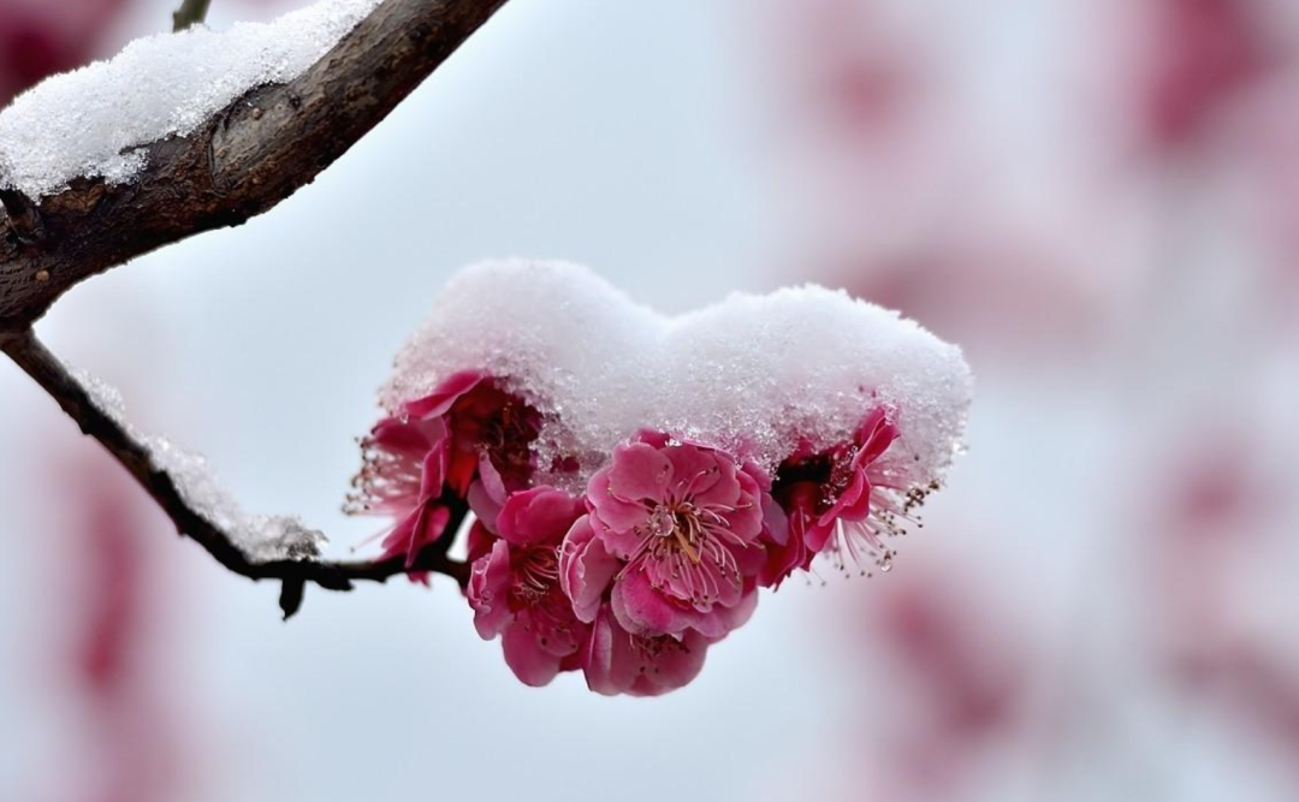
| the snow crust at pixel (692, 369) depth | 0.25 meters |
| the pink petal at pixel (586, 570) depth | 0.24 meters |
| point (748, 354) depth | 0.26 meters |
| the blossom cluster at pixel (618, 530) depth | 0.24 meters |
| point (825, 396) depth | 0.25 meters |
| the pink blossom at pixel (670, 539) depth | 0.25 meters |
